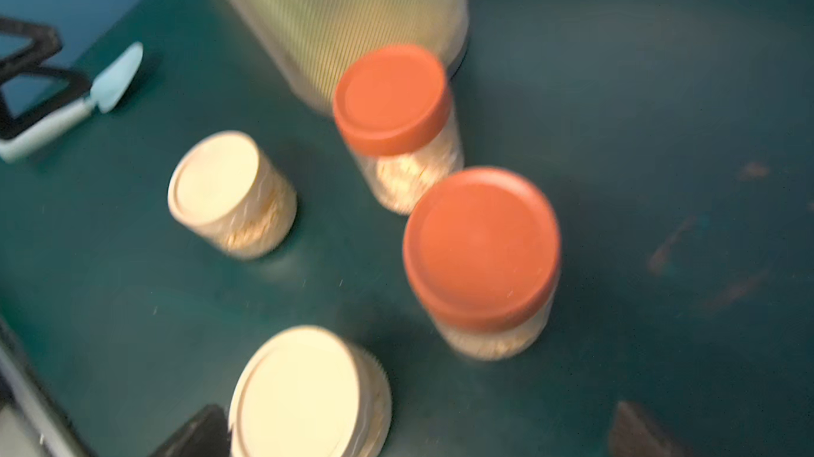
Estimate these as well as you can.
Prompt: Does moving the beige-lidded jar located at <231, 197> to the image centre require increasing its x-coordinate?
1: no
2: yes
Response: 2: yes

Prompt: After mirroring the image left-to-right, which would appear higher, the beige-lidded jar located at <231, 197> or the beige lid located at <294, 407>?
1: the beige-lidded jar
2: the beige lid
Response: 1: the beige-lidded jar

